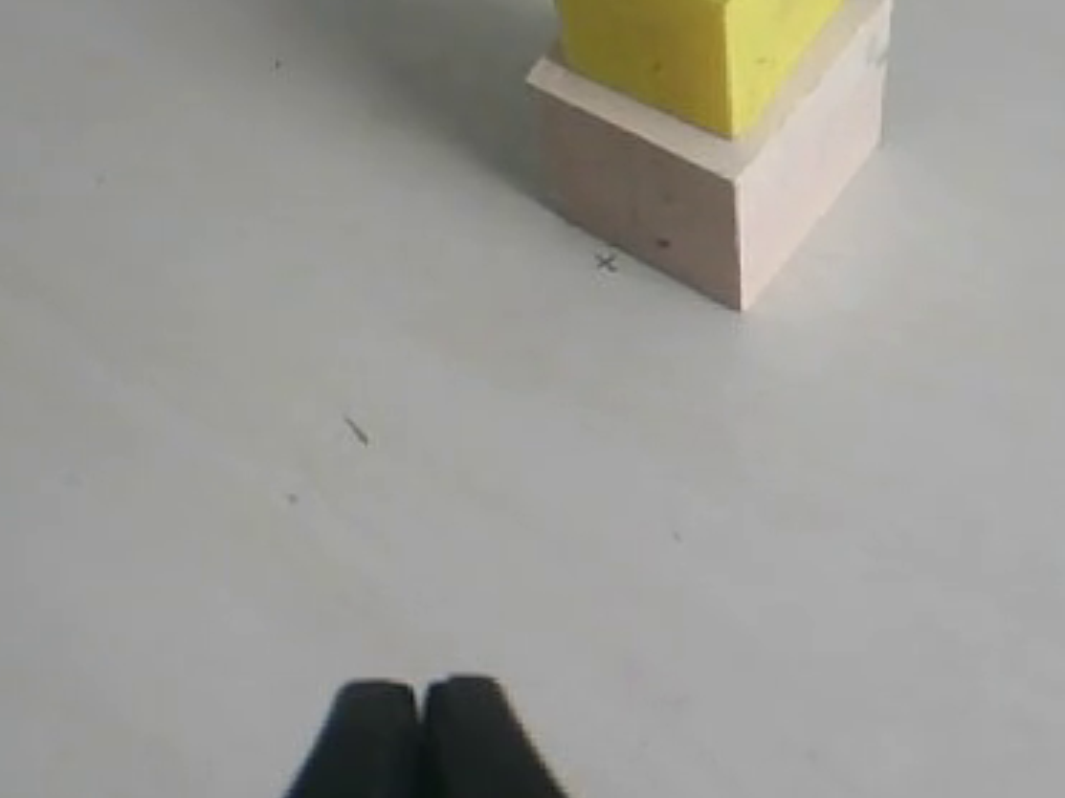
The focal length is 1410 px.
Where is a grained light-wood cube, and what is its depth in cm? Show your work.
Location: (704, 205)
Opposite edges: (554, 204), (880, 124)
Apparent span = √((880 − 554)² + (204 − 124)²) = 336 px
True span ≈ 11.1 cm
Distance = focal length × true span / apparent span = 1410 × 11.1 / 336 = 46.6 cm
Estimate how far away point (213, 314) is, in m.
0.529
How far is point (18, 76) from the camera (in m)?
0.608
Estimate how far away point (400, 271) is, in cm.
51.8
